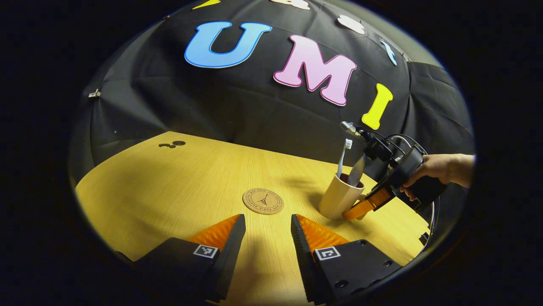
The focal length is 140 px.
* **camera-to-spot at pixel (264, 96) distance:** 0.485 meters
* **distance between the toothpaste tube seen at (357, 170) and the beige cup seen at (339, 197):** 0.078 meters
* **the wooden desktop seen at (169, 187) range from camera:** 0.217 meters
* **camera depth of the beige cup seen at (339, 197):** 0.245 meters
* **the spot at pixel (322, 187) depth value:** 0.408 meters
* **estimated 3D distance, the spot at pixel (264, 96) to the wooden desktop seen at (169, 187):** 0.468 meters
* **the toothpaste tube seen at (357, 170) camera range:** 0.250 meters
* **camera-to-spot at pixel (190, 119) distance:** 0.496 meters
